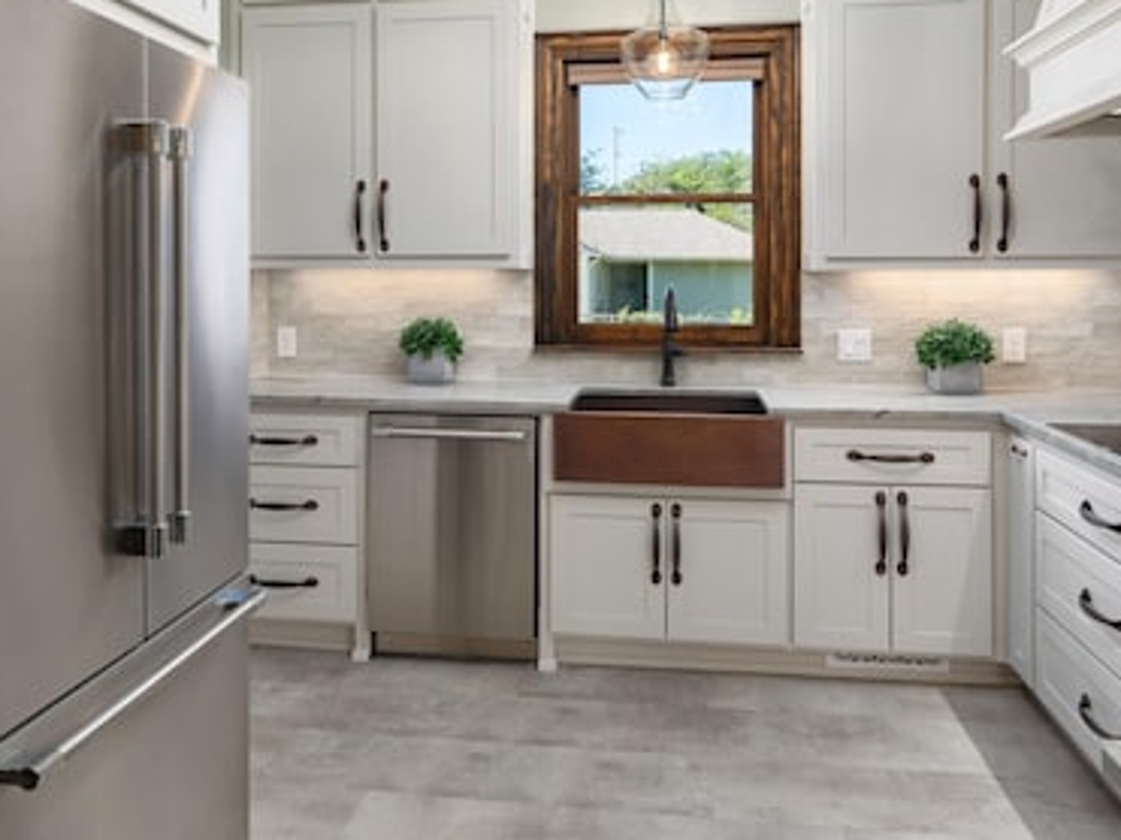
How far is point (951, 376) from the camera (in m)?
3.598
